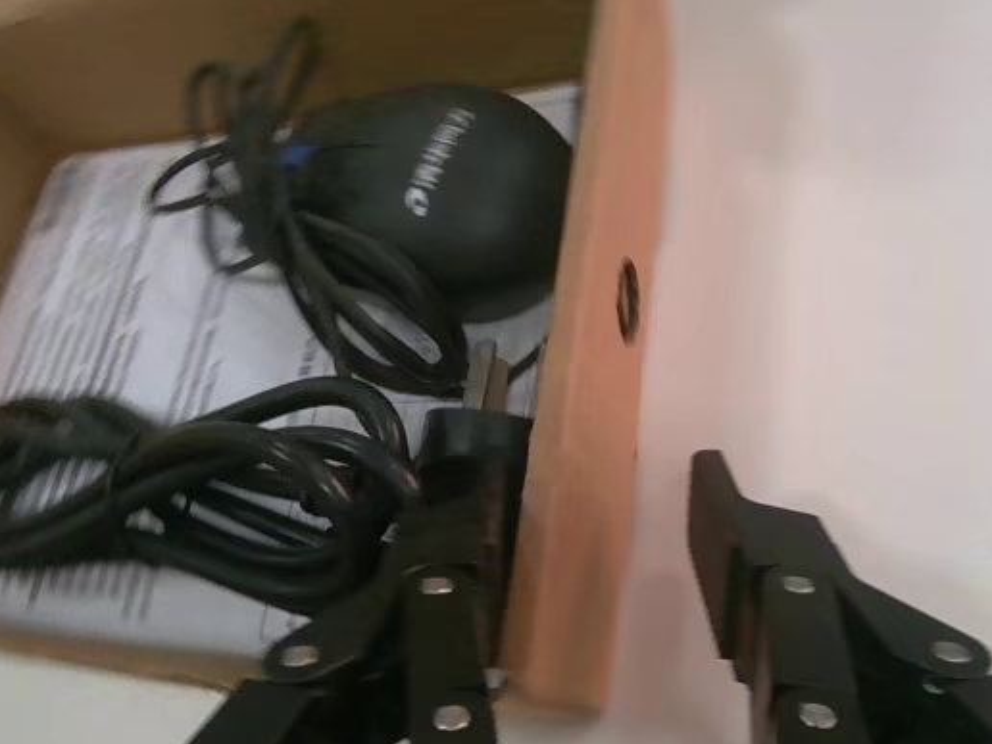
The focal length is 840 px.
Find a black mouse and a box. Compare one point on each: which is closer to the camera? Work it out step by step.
Black mouse: at (431, 166), depth ≈ 19.4 cm
Box: at (47, 81), depth ≈ 26.5 cm
Compare the depths: 19.4 < 26.5
Closer to the camera: black mouse
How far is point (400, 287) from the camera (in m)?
0.195
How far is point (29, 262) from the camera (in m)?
0.285
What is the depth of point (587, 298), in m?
0.154
